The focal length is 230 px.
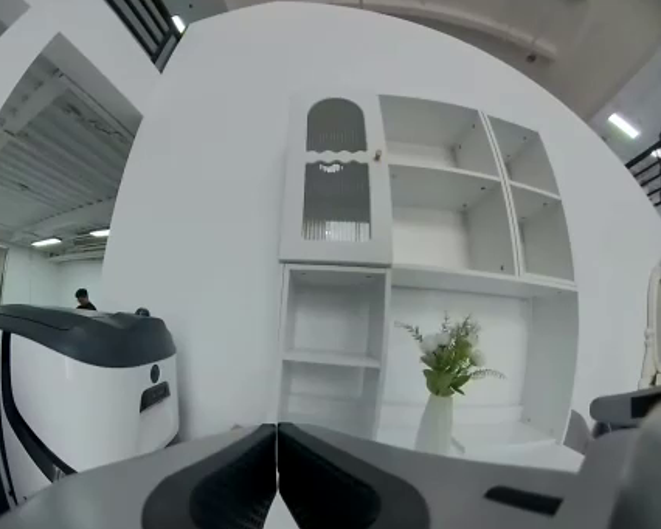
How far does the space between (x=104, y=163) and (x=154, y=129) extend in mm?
1414

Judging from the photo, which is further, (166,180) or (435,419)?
(166,180)

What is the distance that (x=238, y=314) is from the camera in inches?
32.82

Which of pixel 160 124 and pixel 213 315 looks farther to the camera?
pixel 160 124

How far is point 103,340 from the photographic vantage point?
0.341m

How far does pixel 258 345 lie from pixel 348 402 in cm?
39.4

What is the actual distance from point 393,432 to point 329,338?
0.392 m

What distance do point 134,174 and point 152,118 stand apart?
44.5 cm

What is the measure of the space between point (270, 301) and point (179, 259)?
46.6 centimetres

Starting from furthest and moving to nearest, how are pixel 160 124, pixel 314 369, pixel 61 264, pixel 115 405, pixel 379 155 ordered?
pixel 61 264 → pixel 160 124 → pixel 314 369 → pixel 379 155 → pixel 115 405

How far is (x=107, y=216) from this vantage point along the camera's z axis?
2.585 metres

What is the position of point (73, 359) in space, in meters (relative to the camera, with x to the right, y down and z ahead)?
(-0.505, 0.167, 0.265)

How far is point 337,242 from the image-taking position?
2.067 feet

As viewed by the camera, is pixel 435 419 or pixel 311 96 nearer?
pixel 435 419

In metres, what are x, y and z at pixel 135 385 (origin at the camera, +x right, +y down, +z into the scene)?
(-0.458, 0.277, 0.384)

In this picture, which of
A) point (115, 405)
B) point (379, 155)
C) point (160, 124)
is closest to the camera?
point (115, 405)

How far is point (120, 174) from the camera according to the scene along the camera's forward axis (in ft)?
6.462

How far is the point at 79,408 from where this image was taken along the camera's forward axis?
241 mm

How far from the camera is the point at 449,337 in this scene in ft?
1.502

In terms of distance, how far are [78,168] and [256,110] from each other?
2.366 m

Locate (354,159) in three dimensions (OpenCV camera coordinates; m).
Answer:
(0.077, -0.311, 0.700)

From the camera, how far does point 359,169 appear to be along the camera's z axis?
2.267 ft

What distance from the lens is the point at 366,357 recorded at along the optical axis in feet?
2.139
